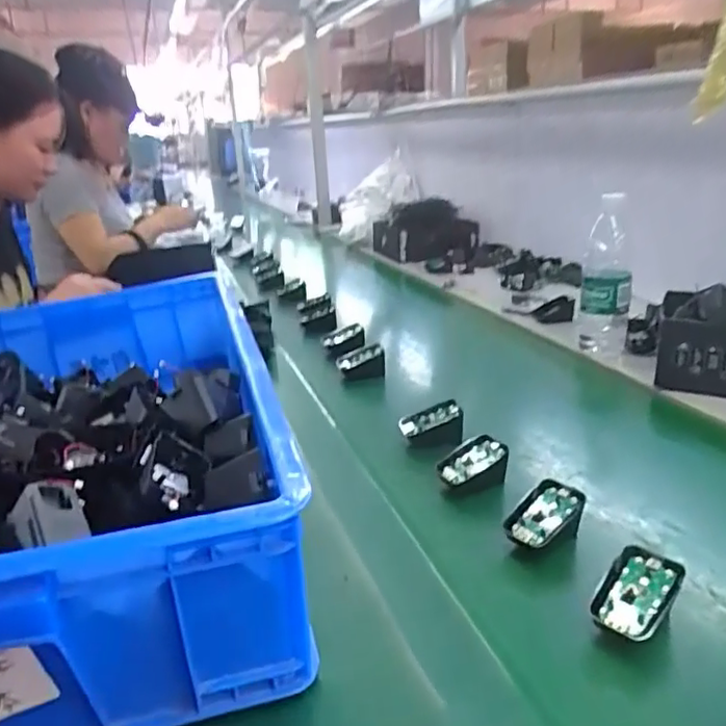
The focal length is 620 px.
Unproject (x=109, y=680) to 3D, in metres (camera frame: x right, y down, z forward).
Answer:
(-0.148, 0.185, 0.364)

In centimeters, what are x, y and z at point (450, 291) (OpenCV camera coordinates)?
(20.0, -16.2, 142.0)

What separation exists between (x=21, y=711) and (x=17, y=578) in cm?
10.1

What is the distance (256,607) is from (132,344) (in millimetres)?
623

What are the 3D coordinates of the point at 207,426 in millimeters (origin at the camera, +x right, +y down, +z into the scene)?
(-121, 50, 485)

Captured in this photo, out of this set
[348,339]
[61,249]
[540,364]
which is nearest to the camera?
[348,339]

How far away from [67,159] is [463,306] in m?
1.147

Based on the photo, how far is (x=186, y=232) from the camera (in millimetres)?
2037

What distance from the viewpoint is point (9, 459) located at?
0.462 m

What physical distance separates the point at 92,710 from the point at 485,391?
144.0 centimetres

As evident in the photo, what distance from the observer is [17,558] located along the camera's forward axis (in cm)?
32.2

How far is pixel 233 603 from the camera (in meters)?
0.366

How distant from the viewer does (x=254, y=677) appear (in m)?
0.387

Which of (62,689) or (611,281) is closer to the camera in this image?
(62,689)

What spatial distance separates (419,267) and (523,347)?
0.339m

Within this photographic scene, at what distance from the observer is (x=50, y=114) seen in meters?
1.119

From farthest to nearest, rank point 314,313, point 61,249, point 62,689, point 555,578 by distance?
point 61,249 → point 314,313 → point 555,578 → point 62,689

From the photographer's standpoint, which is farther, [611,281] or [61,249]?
[61,249]

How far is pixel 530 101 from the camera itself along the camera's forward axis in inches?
68.97

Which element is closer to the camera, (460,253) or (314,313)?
(314,313)

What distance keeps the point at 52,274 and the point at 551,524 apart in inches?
61.48

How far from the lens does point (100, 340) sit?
91.0 cm

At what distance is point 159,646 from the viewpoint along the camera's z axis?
0.367m
